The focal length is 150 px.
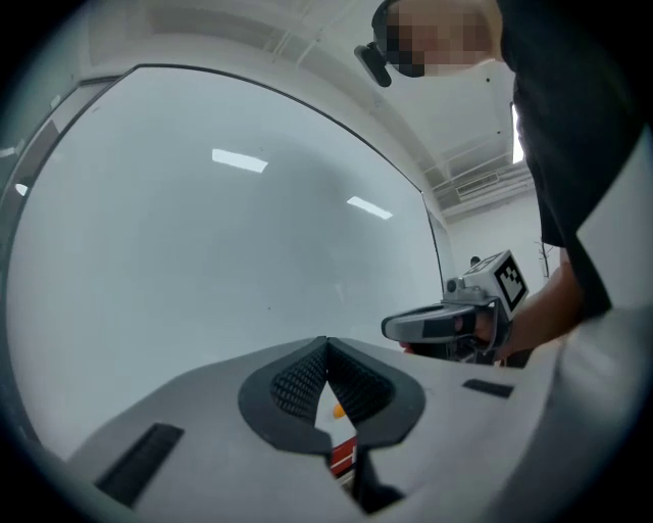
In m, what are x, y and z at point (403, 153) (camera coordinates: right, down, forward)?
(1.264, -1.784, 2.077)

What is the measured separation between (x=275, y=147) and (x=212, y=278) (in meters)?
0.247

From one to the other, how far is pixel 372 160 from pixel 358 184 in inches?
7.13

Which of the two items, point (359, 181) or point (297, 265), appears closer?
point (297, 265)

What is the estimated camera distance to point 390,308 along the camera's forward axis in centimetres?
34.1

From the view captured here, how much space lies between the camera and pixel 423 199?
726 millimetres

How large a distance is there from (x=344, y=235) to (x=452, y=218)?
13.676ft

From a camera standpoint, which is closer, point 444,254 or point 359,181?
point 359,181

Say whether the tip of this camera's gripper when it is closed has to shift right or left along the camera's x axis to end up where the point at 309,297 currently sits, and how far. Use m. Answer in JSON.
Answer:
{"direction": "left", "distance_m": 0.033}

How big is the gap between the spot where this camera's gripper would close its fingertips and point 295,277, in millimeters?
124

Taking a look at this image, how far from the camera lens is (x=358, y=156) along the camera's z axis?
1.310 feet

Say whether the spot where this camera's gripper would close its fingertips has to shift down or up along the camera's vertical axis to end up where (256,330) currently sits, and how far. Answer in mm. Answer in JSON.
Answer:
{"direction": "down", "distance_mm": 32}

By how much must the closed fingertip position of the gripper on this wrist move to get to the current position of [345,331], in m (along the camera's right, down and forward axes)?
(0.024, 0.067, 0.142)

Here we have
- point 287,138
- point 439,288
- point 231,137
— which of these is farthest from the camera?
point 439,288

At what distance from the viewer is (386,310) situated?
33.1 centimetres

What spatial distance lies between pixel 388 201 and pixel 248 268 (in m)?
0.433

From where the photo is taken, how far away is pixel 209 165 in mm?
167

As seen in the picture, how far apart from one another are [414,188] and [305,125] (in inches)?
24.11

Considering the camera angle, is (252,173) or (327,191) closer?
(252,173)

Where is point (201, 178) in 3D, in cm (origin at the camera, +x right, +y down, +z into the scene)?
(-17.0, -11.3, 15.9)

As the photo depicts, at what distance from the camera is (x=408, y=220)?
0.511 m

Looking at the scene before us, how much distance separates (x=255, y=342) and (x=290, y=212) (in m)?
0.190

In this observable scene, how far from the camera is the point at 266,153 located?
22.4cm

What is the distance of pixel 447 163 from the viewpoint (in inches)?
86.95

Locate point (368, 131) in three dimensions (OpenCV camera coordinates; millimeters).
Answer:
(485, -1510, 1432)

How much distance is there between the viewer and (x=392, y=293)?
0.356m

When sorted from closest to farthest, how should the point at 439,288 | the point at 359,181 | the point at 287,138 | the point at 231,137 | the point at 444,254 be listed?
the point at 231,137, the point at 287,138, the point at 359,181, the point at 439,288, the point at 444,254
